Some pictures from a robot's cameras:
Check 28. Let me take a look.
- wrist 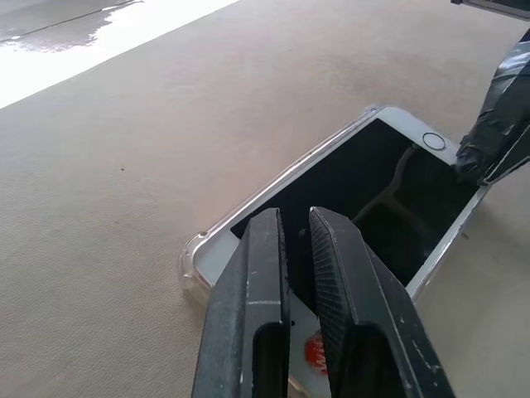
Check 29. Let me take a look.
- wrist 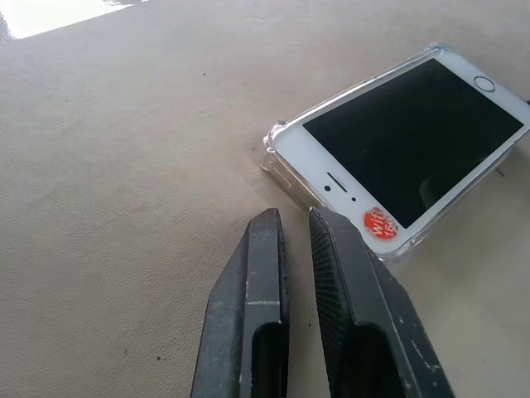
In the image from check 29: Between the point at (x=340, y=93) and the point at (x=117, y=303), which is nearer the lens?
The point at (x=117, y=303).
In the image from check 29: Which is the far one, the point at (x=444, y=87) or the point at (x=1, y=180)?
The point at (x=444, y=87).
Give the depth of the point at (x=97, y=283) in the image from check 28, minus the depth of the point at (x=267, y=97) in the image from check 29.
-0.031 m.
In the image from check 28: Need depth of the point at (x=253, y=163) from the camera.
About 0.135 m.
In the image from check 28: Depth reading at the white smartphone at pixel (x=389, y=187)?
About 0.133 m.
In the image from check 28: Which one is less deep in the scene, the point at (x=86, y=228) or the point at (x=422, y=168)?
The point at (x=86, y=228).
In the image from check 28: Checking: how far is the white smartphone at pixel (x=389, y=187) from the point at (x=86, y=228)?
About 0.113 m.
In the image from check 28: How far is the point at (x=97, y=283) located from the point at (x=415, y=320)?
About 0.086 m.
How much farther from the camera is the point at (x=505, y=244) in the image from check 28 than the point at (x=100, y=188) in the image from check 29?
0.032 m.
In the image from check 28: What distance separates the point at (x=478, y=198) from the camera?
About 0.126 m.
